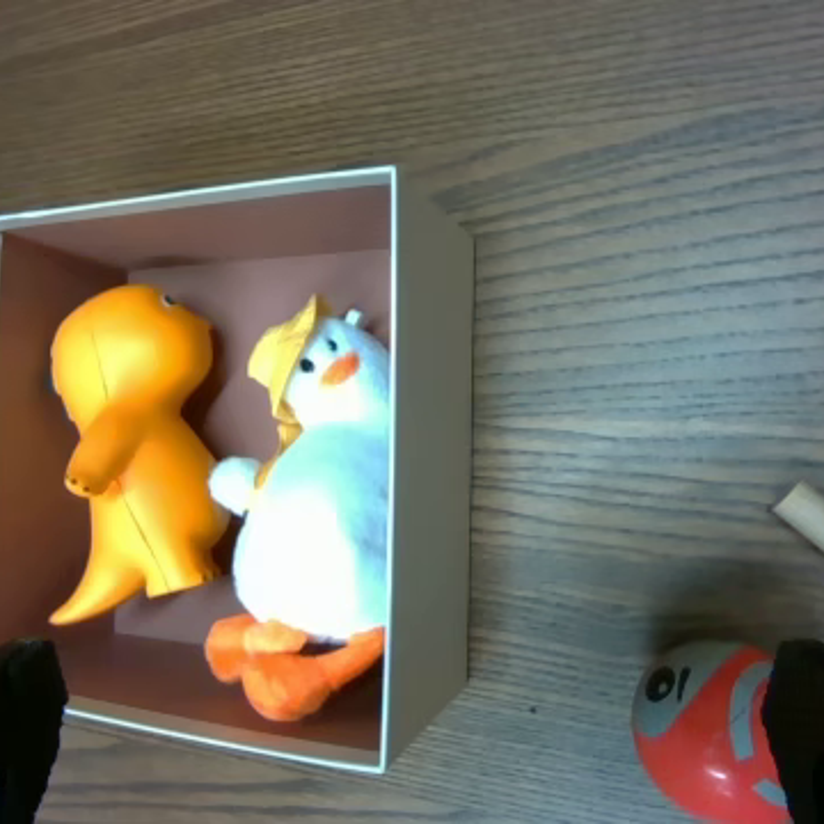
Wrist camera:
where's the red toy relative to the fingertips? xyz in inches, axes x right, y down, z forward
(3.7, 2.1, 5.4)
